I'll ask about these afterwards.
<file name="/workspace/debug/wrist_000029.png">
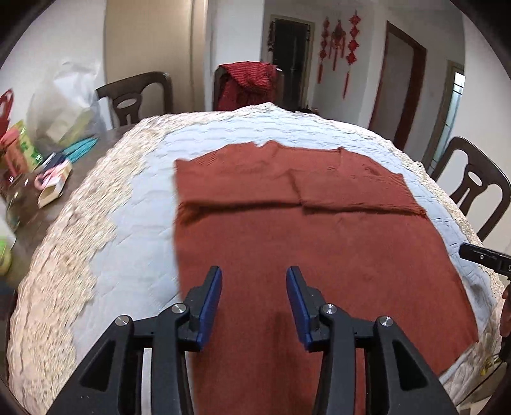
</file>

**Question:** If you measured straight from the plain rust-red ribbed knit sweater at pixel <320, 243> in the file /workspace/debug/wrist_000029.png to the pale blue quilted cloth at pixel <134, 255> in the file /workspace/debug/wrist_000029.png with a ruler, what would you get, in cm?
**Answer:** 17.5

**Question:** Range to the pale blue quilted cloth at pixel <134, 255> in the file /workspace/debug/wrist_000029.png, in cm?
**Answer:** 15.8

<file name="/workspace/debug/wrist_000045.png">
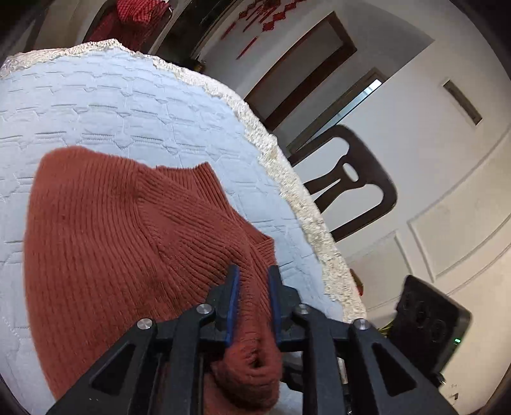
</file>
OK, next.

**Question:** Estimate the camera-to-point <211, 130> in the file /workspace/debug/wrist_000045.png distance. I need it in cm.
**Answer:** 29.0

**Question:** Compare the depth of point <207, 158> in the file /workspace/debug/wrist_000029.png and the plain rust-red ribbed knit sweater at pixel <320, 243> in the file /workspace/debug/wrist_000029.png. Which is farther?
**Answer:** point <207, 158> in the file /workspace/debug/wrist_000029.png

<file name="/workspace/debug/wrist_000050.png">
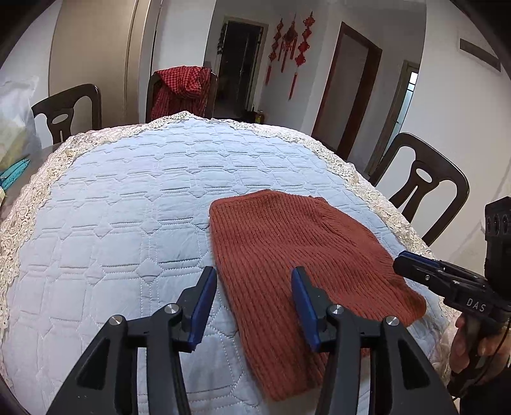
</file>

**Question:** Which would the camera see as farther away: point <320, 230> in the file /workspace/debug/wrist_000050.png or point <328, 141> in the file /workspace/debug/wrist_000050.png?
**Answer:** point <328, 141> in the file /workspace/debug/wrist_000050.png

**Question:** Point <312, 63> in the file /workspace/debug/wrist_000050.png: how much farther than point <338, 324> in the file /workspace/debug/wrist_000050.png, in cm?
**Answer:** 165.5

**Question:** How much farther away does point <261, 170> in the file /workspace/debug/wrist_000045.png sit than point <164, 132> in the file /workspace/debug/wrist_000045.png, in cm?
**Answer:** 10.0

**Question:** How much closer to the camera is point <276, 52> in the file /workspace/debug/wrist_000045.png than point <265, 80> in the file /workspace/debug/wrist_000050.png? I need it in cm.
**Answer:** 116.9

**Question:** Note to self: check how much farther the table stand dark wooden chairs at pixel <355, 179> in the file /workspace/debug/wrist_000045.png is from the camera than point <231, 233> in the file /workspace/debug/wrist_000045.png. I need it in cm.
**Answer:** 48.2

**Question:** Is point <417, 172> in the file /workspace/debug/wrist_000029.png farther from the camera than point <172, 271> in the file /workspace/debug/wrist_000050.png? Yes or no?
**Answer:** yes

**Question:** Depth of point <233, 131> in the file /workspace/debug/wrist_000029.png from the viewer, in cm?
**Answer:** 39.0

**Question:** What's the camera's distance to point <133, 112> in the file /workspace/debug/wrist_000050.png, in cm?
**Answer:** 80.6

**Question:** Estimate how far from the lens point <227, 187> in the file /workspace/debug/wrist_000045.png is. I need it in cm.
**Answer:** 23.9

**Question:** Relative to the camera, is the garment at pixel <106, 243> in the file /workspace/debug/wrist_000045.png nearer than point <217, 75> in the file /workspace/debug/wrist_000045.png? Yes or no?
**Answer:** yes

